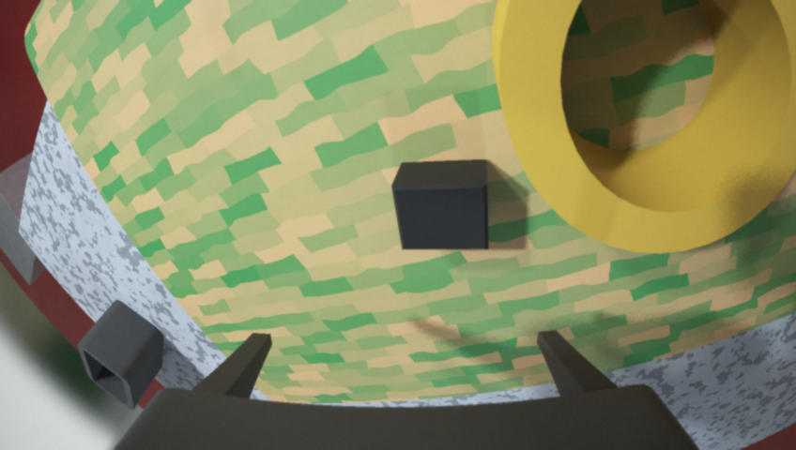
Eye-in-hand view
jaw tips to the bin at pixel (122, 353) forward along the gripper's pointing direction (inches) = 3.4
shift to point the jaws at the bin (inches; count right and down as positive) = (-9.1, 3.6)
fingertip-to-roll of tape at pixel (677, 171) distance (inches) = 4.6
